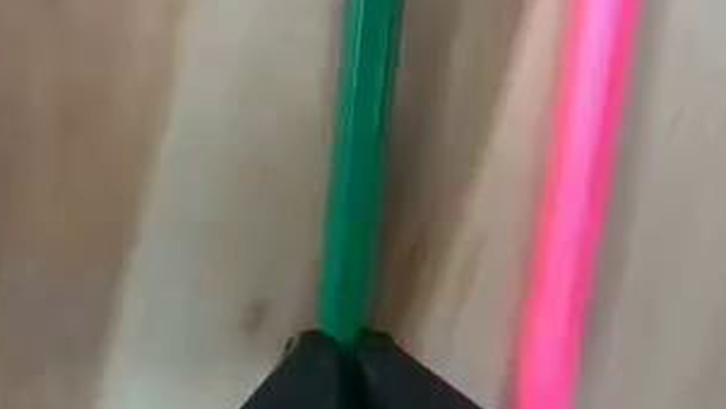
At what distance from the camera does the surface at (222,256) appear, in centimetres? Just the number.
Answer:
10.8
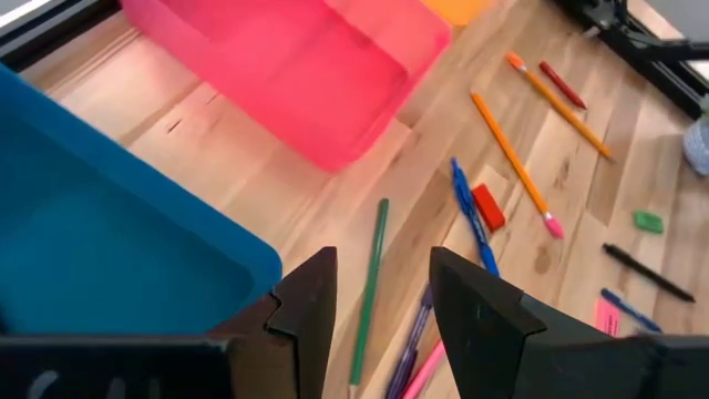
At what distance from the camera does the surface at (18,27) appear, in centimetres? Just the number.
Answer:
27.2
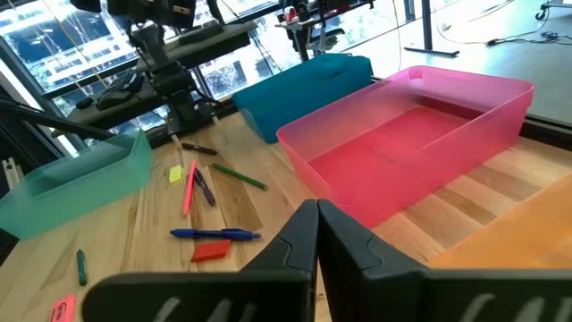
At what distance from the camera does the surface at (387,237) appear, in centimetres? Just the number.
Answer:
28.7
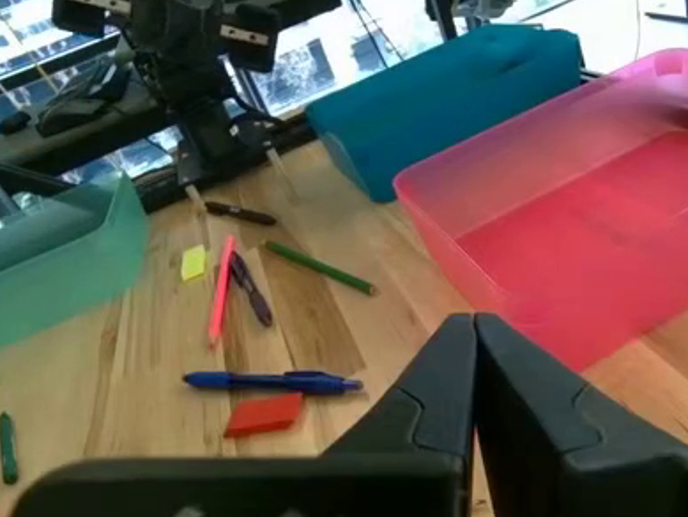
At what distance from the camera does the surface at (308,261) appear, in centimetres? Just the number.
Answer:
48.9
